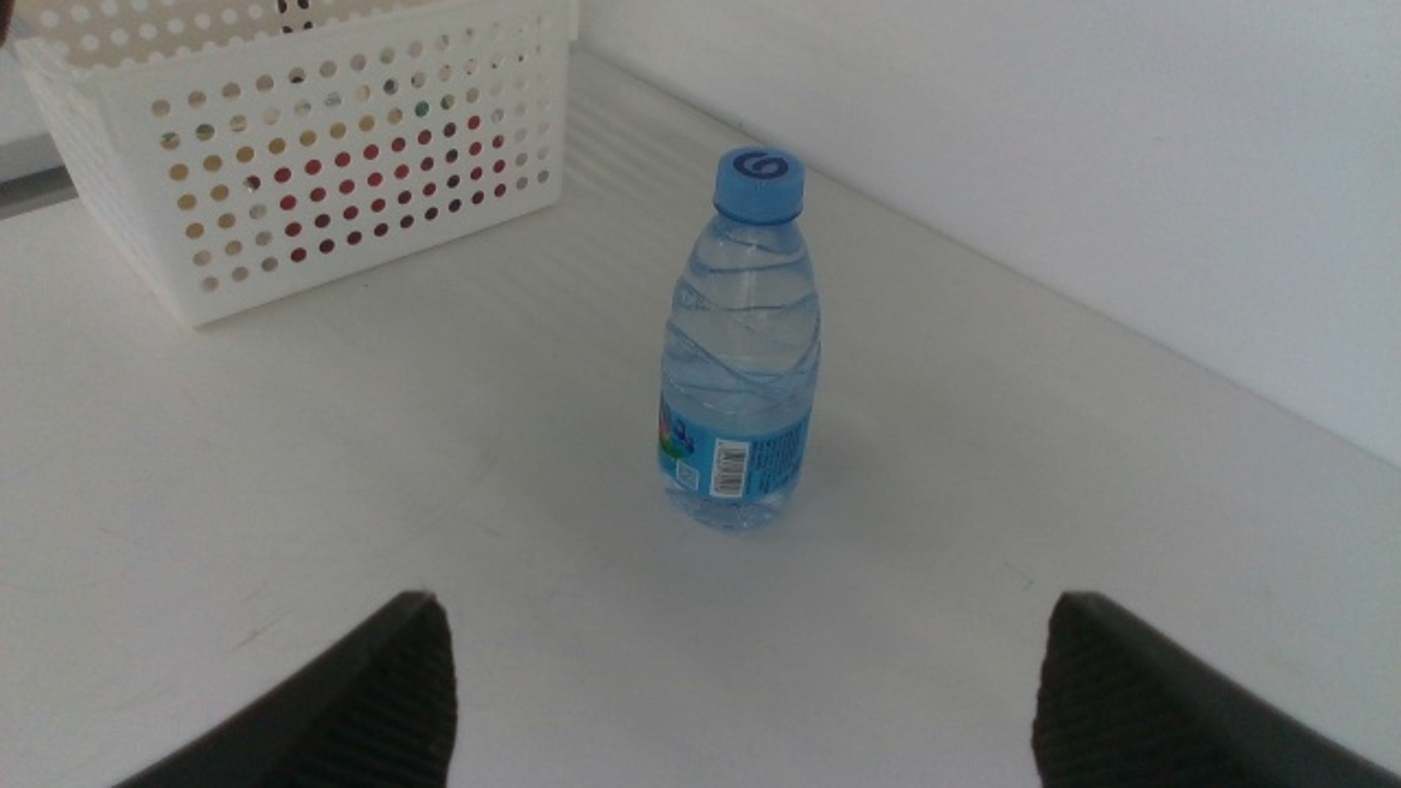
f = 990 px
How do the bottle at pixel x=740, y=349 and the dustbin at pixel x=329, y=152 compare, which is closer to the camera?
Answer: The bottle
